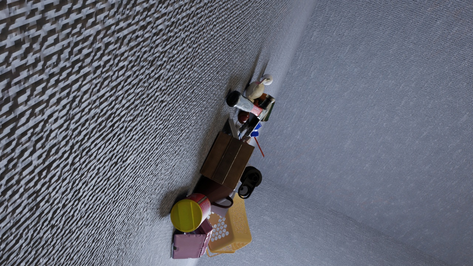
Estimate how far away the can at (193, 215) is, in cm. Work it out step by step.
Edge pixels: (170, 212), (210, 212)
Actual span ≈ 8.9 cm
Apparent span = 210 − 170 = 40 px
Focal length ≈ 340 px
Depth = focal length × actual span ÷ apparent span = 340 × 8.9 ÷ 40 = 75.7 cm
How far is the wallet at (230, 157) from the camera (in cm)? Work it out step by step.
Edge pixels: (236, 138), (214, 181)
Actual span ≈ 12.0 cm
Apparent span = √((236 − 214)² + (181 − 138)²) = 48 px
Depth = focal length × actual span ÷ apparent span = 340 × 12.0 ÷ 48 = 85.0 cm
